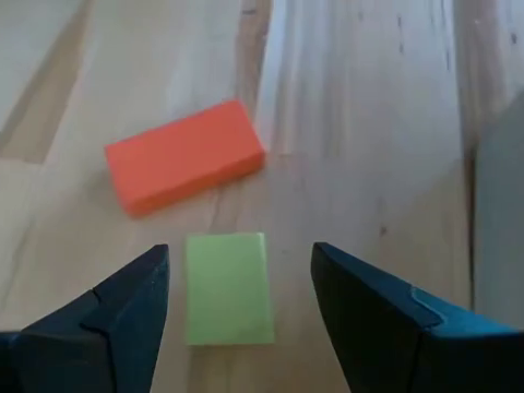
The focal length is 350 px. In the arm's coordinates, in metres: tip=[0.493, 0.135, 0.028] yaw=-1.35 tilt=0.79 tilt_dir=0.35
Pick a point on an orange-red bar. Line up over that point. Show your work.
Orange-red bar: at (186, 157)
Where the gripper would land: (246, 267)
Error right in the picture ≈ -0.022 m
Error up in the picture ≈ 0.045 m
Picture right, in the arm's axes = (cos(yaw), sin(yaw)) = (cos(-1.35), sin(-1.35)) = (0.219, -0.976)
Picture up, in the arm's axes = (-sin(yaw), cos(yaw)) = (0.976, 0.219)
Move = error right × picture right + error up × picture up = -0.022 × (0.219, -0.976) + 0.045 × (0.976, 0.219) = (0.039, 0.031) m
Target = tip + move = (0.493, 0.135) + (0.039, 0.031) = (0.532, 0.166) m
Length of the move = √(0.039² + 0.031²) = 0.050 m
Already lined up (within 0.02 m)? 0.050 ≥ 0.02, so no
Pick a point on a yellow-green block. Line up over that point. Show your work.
Yellow-green block: at (229, 288)
Where the gripper would land: (246, 267)
Error right in the picture ≈ -0.006 m
Error up in the picture ≈ -0.007 m
Picture right, in the arm's axes = (cos(yaw), sin(yaw)) = (cos(-1.35), sin(-1.35)) = (0.219, -0.976)
Picture up, in the arm's axes = (-sin(yaw), cos(yaw)) = (0.976, 0.219)
Move = error right × picture right + error up × picture up = -0.006 × (0.219, -0.976) + (-0.007) × (0.976, 0.219) = (-0.008, 0.004) m
Target = tip + move = (0.493, 0.135) + (-0.008, 0.004) = (0.485, 0.139) m
Length of the move = √((-0.008)² + 0.004²) = 0.009 m
Already lined up (within 0.02 m)? 0.009 < 0.02, so yes
